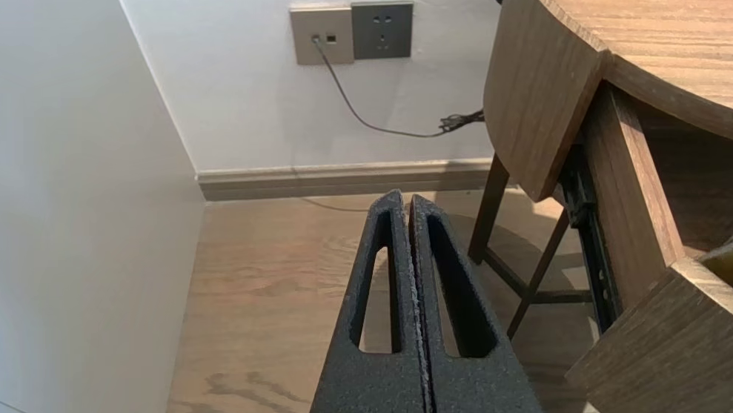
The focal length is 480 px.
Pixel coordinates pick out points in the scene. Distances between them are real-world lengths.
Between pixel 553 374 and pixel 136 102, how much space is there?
71.4 centimetres

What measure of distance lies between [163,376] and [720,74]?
2.365 ft

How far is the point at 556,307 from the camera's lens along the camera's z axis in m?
0.774

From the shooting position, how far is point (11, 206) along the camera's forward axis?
1.366 feet

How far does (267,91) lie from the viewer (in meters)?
0.744

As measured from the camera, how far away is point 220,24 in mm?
654

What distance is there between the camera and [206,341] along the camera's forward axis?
29.10 inches

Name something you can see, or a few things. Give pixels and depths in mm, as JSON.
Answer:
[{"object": "wall socket", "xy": [345, 31], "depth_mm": 667}]

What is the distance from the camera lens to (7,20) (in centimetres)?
42.1

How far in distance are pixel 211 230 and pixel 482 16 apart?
0.580 metres

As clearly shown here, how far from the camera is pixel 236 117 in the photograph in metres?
0.781

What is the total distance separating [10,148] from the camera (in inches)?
16.45

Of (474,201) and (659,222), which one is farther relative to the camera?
(474,201)

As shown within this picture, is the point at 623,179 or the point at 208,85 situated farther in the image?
the point at 208,85

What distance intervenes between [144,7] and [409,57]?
1.200 ft

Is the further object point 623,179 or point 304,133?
point 304,133

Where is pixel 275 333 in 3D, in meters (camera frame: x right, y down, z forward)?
(-0.146, 0.201, 0.747)

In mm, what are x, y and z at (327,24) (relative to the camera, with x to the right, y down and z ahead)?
(-55, -247, 656)
